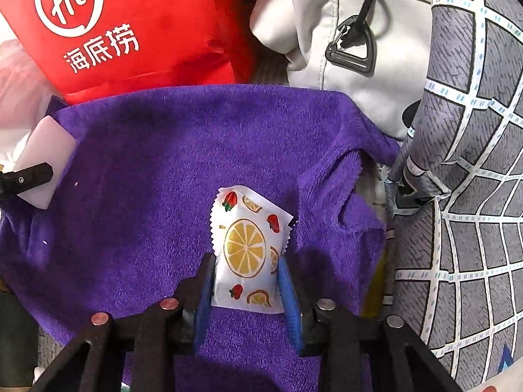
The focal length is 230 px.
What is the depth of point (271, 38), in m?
0.140
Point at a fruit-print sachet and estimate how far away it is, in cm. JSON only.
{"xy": [250, 229], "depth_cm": 12.8}
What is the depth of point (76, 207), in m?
0.175
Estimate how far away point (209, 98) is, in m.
0.164
